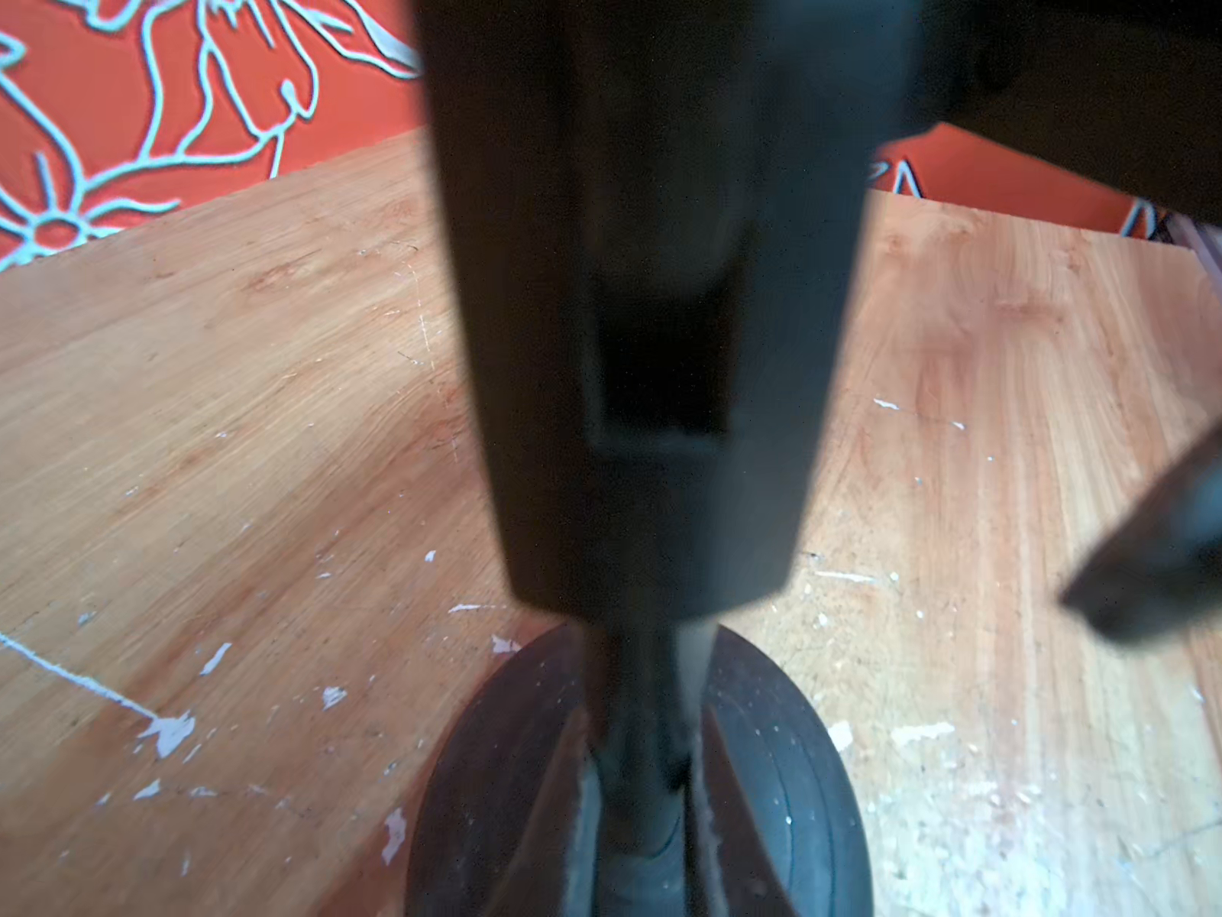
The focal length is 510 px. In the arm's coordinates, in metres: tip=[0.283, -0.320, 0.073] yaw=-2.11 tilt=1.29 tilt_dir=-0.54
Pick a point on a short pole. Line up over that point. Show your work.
Short pole: pixel (643, 698)
Where the gripper would land: (641, 827)
Error right in the image ≈ 0.000 m
Error up in the image ≈ -0.009 m (measured in the arm's xy plane; from this camera angle, the point appears above the landing spot)
Image right, in the arm's axes = (cos(yaw), sin(yaw)) = (cos(-2.11), sin(-2.11)) = (-0.513, -0.858)
Image up, in the arm's axes = (-sin(yaw), cos(yaw)) = (0.858, -0.513)
Move = error right × image right + error up × image up = 0.000 × (-0.513, -0.858) + (-0.009) × (0.858, -0.513) = (-0.008, 0.005) m
New position = tip + move = (0.283, -0.320) + (-0.008, 0.005) = (0.275, -0.315) m
Length of the move = √((-0.008)² + 0.005²) = 0.009 m
Already lined up (within 0.02 m)? 0.009 < 0.02, so yes
